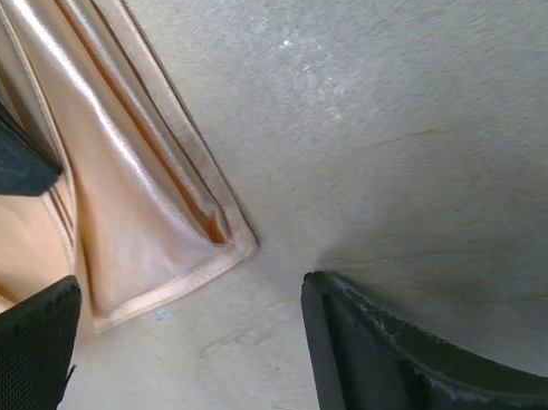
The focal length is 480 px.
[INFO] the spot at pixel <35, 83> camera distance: 18.9 centimetres
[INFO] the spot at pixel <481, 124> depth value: 11.6 centimetres
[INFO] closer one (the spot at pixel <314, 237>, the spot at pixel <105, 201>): the spot at pixel <314, 237>
